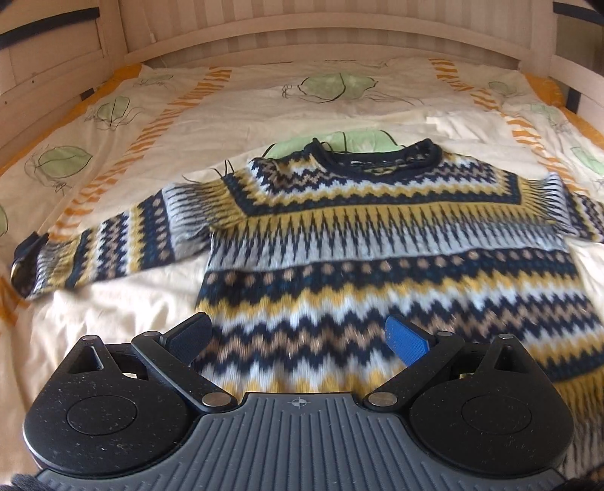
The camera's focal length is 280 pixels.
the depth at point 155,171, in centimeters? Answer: ~39.5 cm
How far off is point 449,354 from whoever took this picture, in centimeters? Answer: ~7.6 cm
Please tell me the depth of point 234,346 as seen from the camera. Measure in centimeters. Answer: ~18.4 cm
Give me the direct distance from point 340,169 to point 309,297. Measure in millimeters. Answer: ~197 mm
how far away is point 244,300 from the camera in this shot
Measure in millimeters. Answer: ~215 mm
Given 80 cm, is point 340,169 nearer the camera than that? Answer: yes
